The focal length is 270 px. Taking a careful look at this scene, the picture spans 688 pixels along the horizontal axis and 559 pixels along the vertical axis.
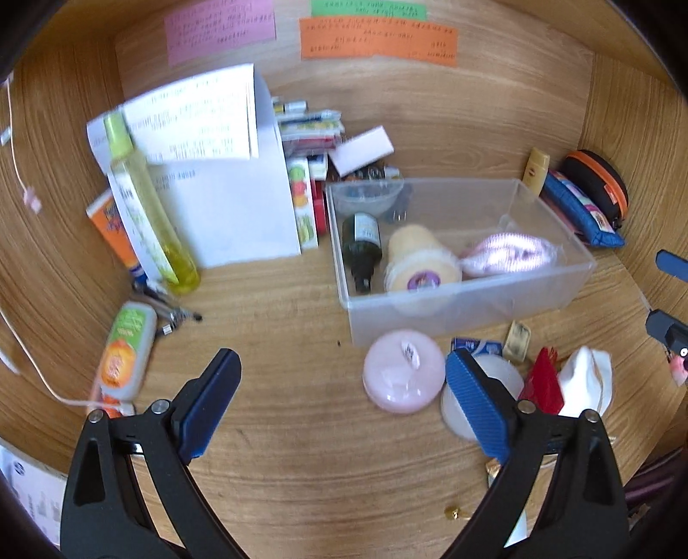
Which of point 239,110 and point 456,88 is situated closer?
point 239,110

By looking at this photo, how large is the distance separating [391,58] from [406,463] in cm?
42.8

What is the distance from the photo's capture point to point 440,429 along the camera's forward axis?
16.8cm

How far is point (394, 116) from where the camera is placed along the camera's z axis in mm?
313

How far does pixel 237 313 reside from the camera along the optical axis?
25.1 cm

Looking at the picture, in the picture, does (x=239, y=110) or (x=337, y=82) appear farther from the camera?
(x=337, y=82)

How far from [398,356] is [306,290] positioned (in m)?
0.131

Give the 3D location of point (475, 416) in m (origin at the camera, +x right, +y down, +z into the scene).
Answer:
(0.047, 0.049, 0.077)

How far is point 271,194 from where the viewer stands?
24.8cm

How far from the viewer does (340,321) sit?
0.242 metres

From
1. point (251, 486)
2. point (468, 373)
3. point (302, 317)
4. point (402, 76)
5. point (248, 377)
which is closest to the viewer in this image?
point (468, 373)

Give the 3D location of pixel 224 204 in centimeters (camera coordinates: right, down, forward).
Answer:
(-12.5, -7.6, 24.8)

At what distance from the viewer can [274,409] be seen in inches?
7.30

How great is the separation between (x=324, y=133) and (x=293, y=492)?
0.992ft

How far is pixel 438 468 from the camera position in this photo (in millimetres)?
146

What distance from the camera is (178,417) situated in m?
0.060

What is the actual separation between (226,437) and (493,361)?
0.704 feet

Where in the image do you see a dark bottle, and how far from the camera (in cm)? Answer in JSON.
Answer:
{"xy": [362, 249], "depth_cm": 25.3}
